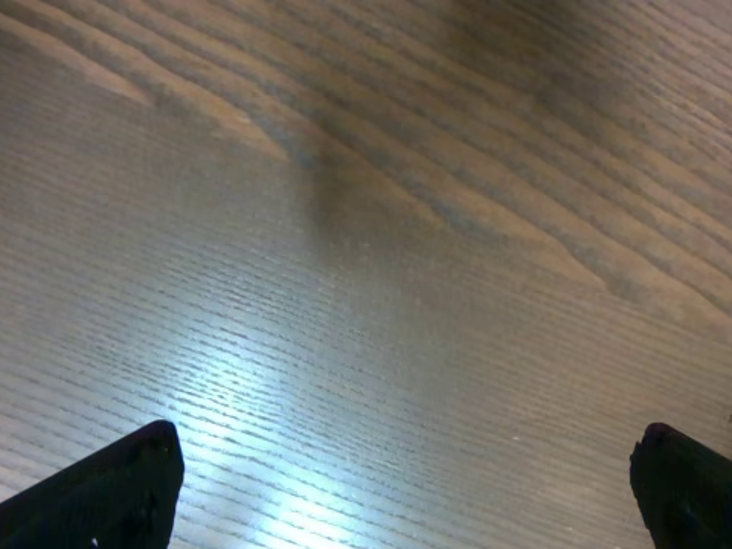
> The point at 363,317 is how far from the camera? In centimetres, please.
22.9 centimetres
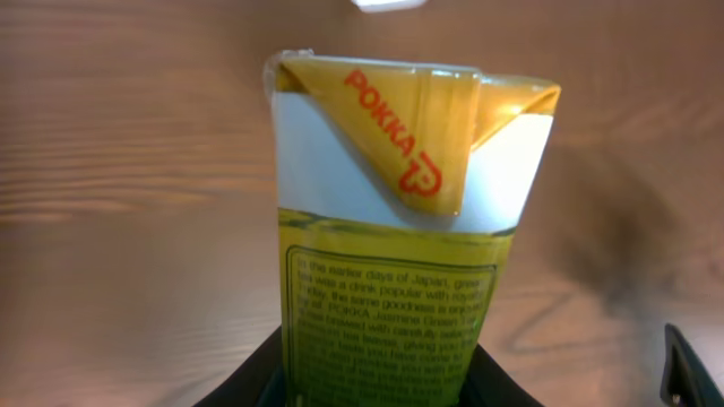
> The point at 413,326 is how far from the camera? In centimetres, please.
6.0 centimetres
